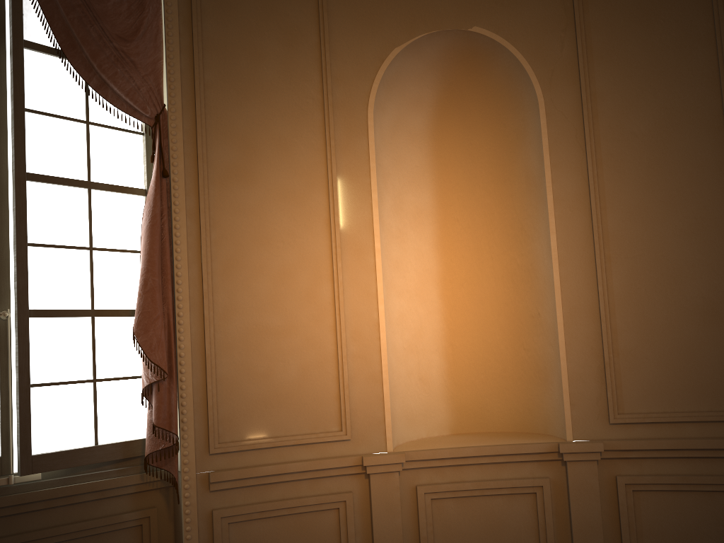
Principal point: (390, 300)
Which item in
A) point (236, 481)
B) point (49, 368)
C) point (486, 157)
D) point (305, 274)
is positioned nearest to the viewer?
point (49, 368)

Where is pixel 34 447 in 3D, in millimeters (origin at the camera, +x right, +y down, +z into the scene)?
(-1568, 645, 2756)

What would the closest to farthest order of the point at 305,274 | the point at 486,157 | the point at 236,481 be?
the point at 236,481 → the point at 305,274 → the point at 486,157

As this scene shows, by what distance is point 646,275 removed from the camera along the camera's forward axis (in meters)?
3.21

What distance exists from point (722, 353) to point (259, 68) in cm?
275

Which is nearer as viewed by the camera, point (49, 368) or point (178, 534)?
point (49, 368)

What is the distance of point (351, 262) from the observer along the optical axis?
3296 mm

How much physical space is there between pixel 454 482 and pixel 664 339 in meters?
1.29

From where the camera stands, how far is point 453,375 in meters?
3.75

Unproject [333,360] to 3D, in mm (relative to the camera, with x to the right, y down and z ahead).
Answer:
(-297, 308, 3236)

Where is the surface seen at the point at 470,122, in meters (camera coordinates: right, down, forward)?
(0.49, -1.08, 3.82)

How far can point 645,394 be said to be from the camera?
3177 millimetres

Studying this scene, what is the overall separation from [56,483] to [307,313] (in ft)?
4.56

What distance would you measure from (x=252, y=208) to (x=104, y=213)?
710mm

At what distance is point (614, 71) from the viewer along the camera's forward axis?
3.30 m

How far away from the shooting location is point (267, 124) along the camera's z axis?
3.26m

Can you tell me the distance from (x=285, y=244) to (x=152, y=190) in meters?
0.68

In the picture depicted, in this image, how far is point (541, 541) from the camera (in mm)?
3211

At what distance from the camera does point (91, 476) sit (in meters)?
2.95

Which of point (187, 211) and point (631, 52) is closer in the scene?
point (187, 211)

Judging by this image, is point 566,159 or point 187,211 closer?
point 187,211

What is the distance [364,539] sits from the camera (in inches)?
126

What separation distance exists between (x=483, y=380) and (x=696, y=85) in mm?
1934
